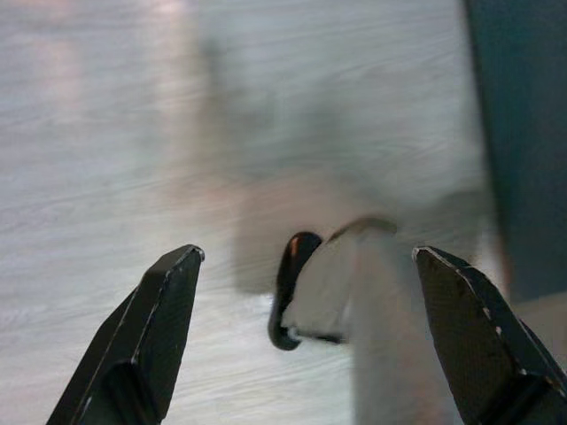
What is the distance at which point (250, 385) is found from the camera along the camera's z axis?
626mm

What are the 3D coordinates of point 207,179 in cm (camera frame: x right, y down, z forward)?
(-13.7, -5.7, 63.3)

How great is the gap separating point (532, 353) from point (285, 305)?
0.569 m

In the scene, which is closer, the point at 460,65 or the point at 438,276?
the point at 438,276

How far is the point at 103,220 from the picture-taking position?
0.627 m

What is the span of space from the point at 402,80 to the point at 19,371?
828 millimetres

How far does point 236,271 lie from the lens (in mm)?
631

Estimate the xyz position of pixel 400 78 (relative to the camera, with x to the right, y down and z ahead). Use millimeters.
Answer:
(203, -236, 637)

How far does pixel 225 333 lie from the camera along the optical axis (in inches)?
24.73

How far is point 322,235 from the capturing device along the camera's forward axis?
0.630 m

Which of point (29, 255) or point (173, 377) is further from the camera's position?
point (29, 255)

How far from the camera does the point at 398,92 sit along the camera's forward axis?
2.090ft

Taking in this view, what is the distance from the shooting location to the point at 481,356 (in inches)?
3.03

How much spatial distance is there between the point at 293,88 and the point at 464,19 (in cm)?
33.4

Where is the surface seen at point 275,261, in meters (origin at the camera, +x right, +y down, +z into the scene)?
(-0.019, 0.087, 0.631)

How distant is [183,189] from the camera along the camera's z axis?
2.071ft

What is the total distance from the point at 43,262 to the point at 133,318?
26.48 inches

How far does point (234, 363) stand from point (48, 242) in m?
0.385

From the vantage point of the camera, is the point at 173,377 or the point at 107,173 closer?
the point at 173,377

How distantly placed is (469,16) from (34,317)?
927mm

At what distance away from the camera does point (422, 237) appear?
627mm
